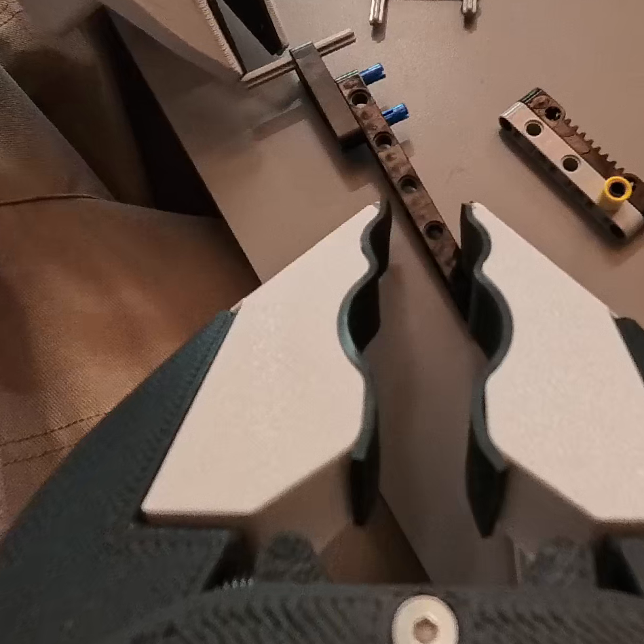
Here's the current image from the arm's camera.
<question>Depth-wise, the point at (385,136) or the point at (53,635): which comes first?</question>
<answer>The point at (53,635)</answer>
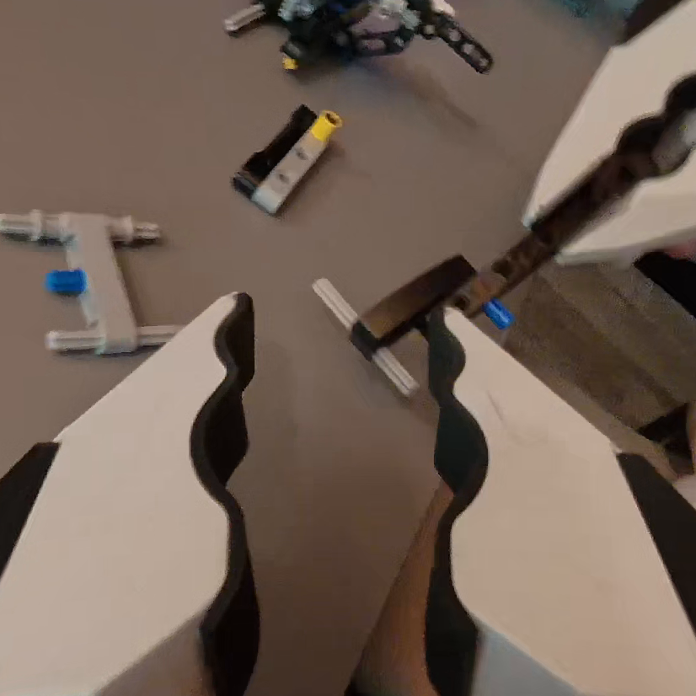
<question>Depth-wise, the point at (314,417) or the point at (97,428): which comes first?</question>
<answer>The point at (97,428)</answer>
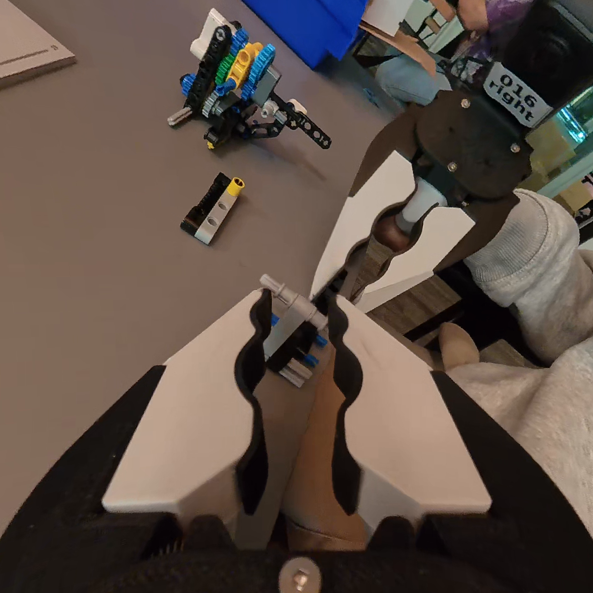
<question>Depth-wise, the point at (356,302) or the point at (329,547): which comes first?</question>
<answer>The point at (329,547)</answer>
